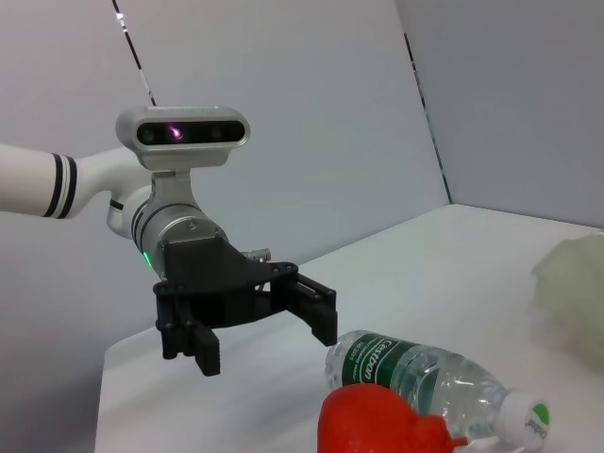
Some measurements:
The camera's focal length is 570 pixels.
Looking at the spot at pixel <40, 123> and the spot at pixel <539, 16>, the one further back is the spot at pixel <40, 123>.
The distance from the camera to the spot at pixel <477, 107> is 797 millimetres.
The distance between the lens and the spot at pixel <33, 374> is 821 millimetres.
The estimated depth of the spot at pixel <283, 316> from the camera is 720 millimetres.
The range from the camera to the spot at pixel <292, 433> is 468 millimetres.
